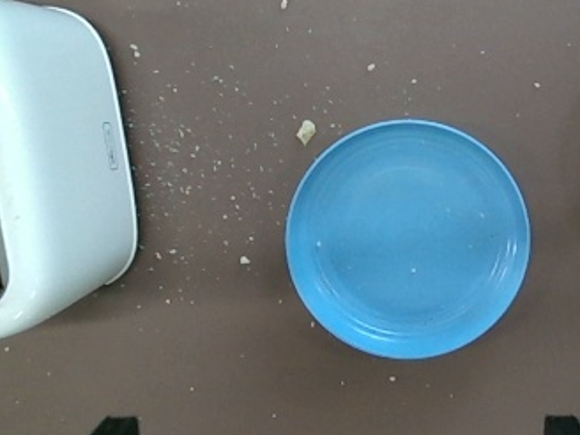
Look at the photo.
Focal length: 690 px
Query: Is the part of the blue plate at <411, 239> lost if only the left half of the frame is kept?
Result: yes
Query: Suppose a toy car drives from the white toaster straight to the photo's right side. Does it have to cross the middle of the photo?
Result: yes
Query: To centre the blue plate at <411, 239> in the next shot, should the wrist yaw left or right?
Result: right
